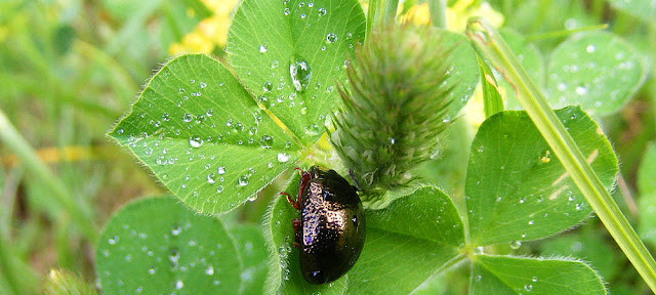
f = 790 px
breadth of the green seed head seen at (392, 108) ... 0.8 cm.
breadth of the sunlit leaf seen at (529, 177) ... 1.1 cm.
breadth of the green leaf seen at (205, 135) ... 1.0 cm.
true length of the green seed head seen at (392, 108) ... 1.3 cm.
